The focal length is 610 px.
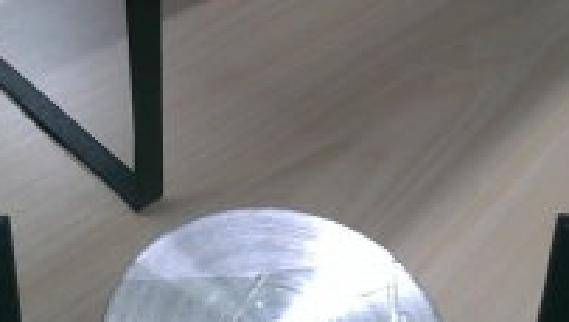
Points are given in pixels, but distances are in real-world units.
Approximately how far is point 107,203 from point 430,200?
0.126 metres

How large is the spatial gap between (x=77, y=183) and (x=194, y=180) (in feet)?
0.151

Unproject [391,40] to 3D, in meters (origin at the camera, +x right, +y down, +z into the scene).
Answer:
(0.055, -0.063, 0.332)

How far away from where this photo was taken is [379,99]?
0.292m

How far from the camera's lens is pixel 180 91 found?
27.9 cm

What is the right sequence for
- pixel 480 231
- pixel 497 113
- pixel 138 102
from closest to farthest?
pixel 138 102 < pixel 480 231 < pixel 497 113

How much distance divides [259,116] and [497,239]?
0.359 ft

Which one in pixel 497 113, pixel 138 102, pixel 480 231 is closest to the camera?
pixel 138 102

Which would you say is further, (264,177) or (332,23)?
(332,23)

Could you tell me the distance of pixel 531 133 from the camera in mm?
286

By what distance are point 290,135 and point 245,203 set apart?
0.150 ft

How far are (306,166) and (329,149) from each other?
1.5 cm

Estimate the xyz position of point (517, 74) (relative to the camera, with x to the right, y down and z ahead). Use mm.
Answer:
(115, -43, 321)

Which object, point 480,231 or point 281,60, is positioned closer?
point 480,231

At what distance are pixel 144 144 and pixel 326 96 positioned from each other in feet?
0.363

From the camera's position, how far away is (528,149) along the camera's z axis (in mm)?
277

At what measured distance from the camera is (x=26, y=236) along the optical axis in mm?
208

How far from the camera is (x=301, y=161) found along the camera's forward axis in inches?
10.01

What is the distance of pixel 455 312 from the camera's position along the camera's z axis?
0.684ft

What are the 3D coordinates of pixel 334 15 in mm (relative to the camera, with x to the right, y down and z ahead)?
(26, -80, 344)

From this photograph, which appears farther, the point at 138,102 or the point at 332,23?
the point at 332,23

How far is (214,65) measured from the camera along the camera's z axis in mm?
297

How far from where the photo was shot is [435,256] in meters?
0.226
